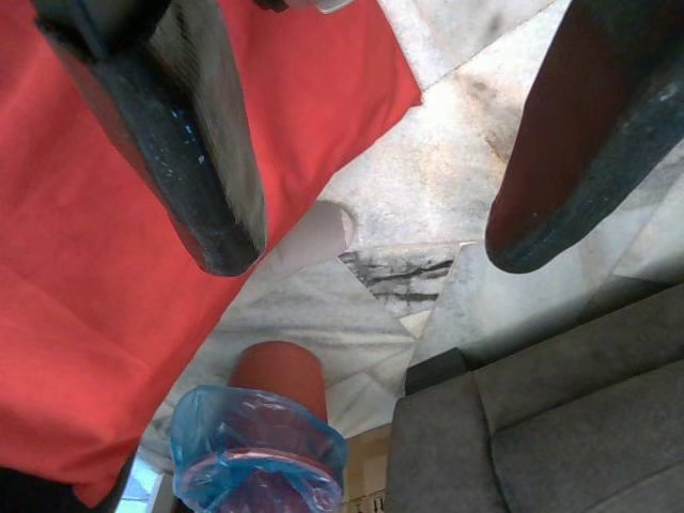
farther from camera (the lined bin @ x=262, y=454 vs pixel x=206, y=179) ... lined bin @ x=262, y=454
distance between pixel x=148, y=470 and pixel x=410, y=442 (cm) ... 81.7
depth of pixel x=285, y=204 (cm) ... 43.7
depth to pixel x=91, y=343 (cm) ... 33.3
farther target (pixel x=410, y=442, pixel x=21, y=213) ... pixel x=410, y=442
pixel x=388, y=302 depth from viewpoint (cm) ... 80.1
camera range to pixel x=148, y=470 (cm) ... 115.8
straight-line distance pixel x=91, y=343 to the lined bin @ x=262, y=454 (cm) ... 38.3
